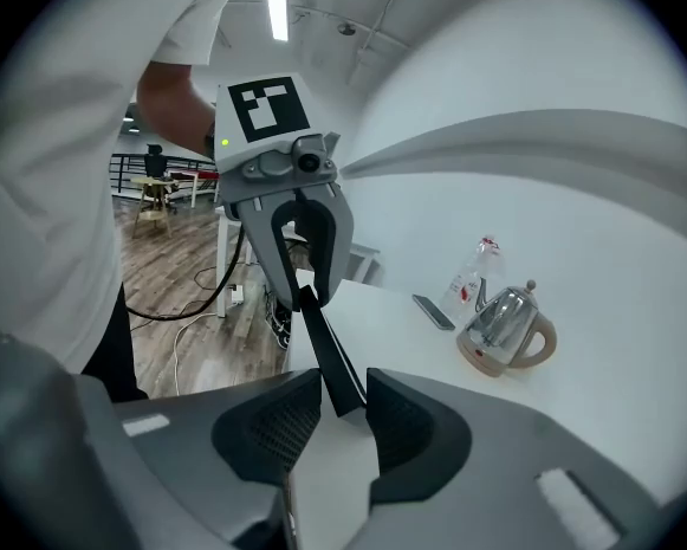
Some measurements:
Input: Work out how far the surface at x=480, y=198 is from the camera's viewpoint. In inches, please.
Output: 23.2 inches
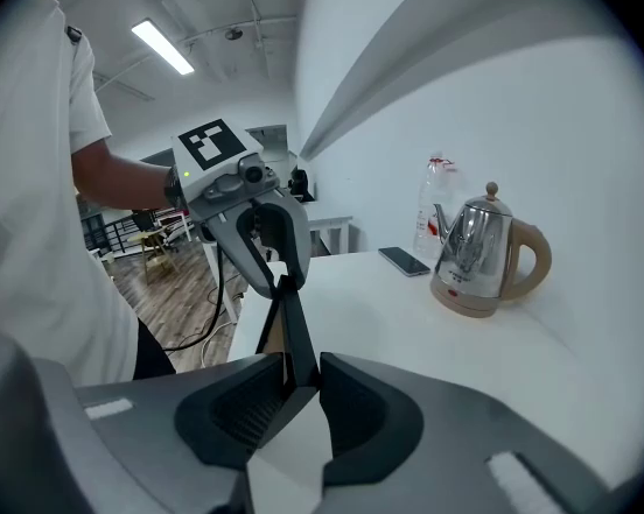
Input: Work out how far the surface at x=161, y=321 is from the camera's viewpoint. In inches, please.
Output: 49.3 inches
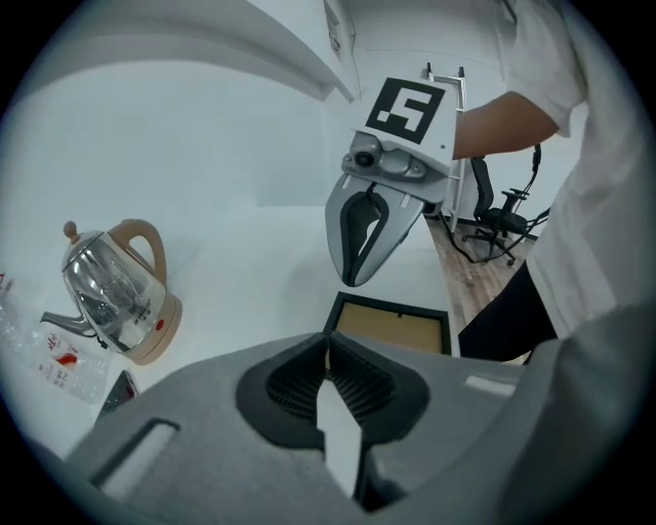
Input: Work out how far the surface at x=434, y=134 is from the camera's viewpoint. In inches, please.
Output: 3.2 inches
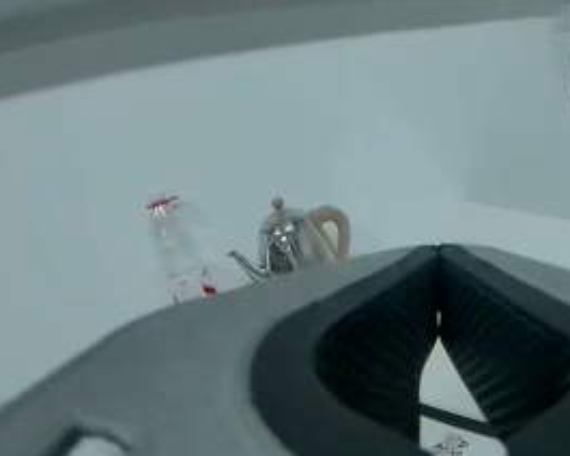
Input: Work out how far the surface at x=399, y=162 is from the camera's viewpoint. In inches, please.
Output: 33.4 inches
